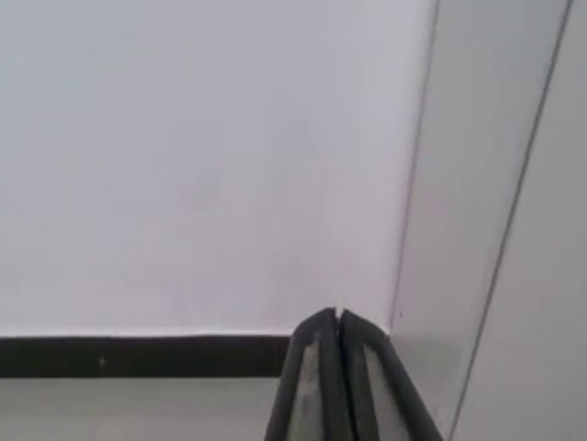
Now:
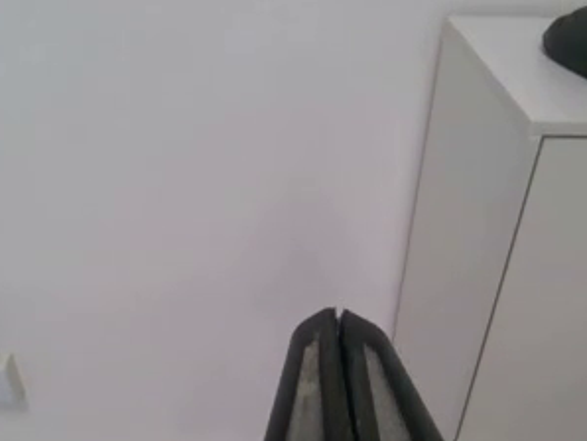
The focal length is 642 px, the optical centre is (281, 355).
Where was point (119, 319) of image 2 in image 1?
[68, 117]
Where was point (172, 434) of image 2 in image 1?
[143, 294]
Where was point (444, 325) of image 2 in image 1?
[497, 20]
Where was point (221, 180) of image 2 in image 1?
out of view
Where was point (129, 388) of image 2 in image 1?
[85, 225]
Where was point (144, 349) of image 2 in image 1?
[102, 164]
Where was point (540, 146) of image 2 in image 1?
out of view
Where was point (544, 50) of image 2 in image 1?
out of view
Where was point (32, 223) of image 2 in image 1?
out of view
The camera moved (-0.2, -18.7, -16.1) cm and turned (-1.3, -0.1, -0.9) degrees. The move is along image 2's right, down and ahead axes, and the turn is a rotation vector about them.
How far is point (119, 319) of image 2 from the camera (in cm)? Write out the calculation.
In image 1: (68, 117)
Lens distortion: small
With the camera's turn undone = (68, 117) rotated by (1.3, 0.1, 0.9) degrees = (71, 97)
Shift in y = 97 − 319 = -222 px
Pixels from centre = 97 − 355 = -258 px
Depth = (focal length × move down − pixels from centre × move ahead) ÷ shift = (642 × (-18.7) − (-258) × (-16.1)) ÷ (-222) = (-12005.4 − 4153.8) ÷ (-222) = -16159.2 ÷ (-222) = 72.8 cm
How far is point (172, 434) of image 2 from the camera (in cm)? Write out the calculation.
In image 1: (143, 294)
Lens distortion: small
With the camera's turn undone = (143, 294) rotated by (1.3, 0.1, 0.9) degrees = (145, 277)
Shift in y = 277 − 434 = -157 px
Pixels from centre = 277 − 355 = -78 px
Depth = (focal length × move down − pixels from centre × move ahead) ÷ shift = (642 × (-18.7) − (-78) × (-16.1)) ÷ (-157) = (-12005.4 − 1255.8) ÷ (-157) = -13261.2 ÷ (-157) = 84.5 cm
